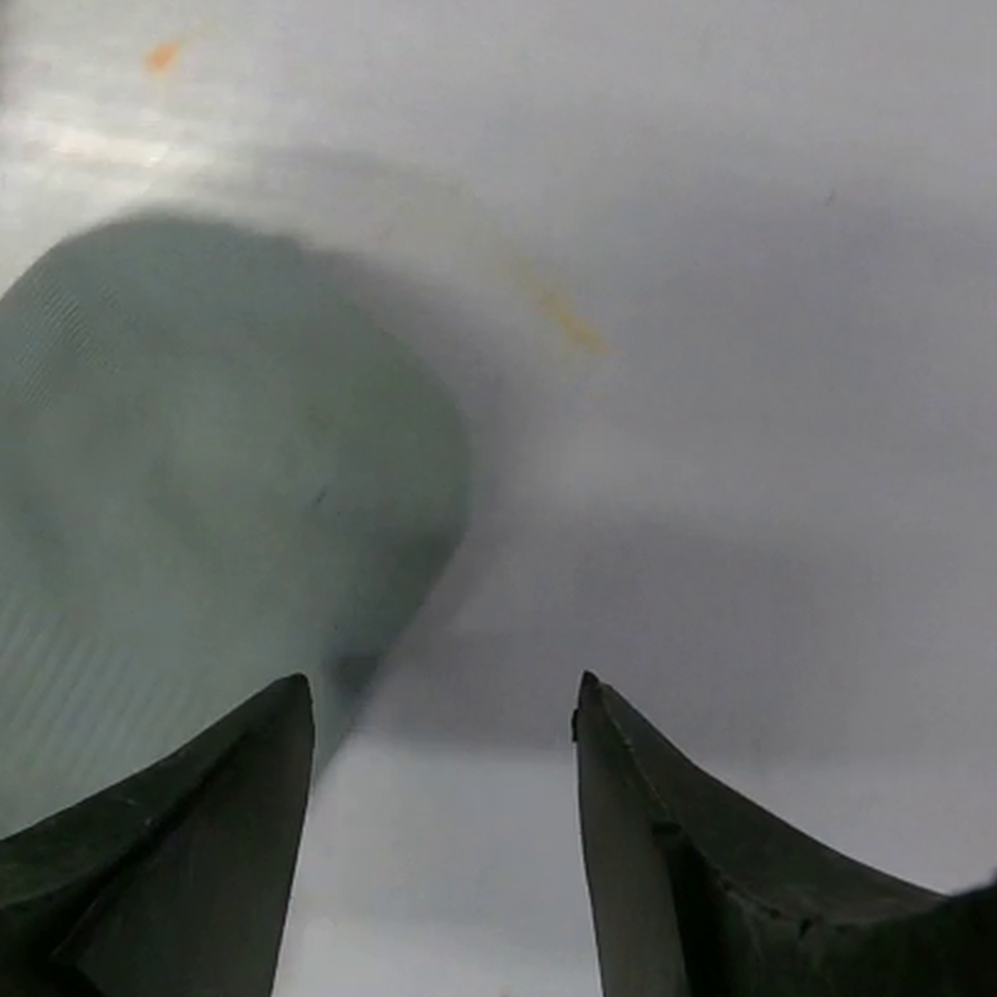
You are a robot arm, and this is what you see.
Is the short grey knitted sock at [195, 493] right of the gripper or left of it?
left
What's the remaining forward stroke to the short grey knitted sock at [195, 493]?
0.031m
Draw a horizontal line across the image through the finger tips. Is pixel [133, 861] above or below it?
below
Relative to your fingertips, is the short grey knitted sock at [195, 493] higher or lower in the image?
higher
